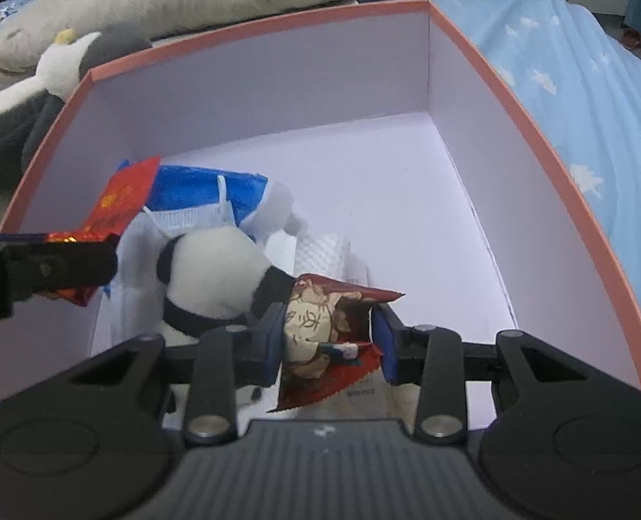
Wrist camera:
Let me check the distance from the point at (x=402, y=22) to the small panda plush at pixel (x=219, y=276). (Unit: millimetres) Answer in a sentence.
It's about 245 mm.
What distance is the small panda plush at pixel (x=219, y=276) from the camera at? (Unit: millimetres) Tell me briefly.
Estimated at 198 mm.
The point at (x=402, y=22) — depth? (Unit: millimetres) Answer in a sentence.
It's roughly 275 mm from the lens.
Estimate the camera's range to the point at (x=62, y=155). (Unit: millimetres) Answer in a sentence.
It's 244 mm away.
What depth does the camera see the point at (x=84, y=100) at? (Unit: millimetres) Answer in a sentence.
Its depth is about 271 mm.
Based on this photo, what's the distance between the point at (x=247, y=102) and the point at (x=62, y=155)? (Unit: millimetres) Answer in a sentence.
I get 168 mm.
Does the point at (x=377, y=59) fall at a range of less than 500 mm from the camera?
Yes
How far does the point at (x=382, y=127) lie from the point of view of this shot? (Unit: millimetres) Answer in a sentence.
Its depth is about 346 mm.
